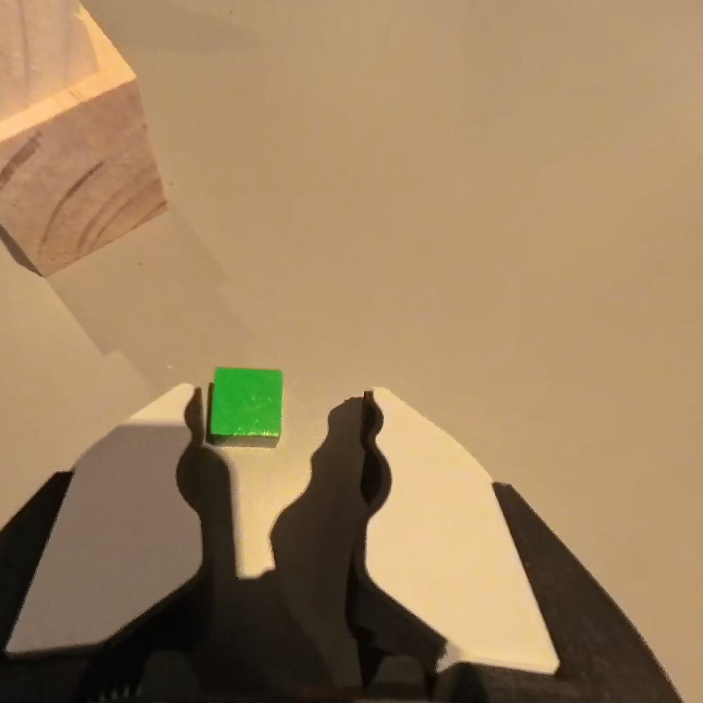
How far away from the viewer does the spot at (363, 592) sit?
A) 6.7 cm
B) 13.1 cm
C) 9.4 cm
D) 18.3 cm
A
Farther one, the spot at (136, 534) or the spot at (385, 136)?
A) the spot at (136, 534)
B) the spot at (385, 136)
B
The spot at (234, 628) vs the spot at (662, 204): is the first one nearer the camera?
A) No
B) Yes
B
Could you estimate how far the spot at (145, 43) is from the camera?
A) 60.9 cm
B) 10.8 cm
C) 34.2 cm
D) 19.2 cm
D
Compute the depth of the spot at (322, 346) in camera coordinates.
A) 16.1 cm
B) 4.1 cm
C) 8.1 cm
A
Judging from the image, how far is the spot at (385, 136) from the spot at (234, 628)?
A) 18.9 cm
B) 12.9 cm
A
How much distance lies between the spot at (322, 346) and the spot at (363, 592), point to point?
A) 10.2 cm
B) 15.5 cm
A
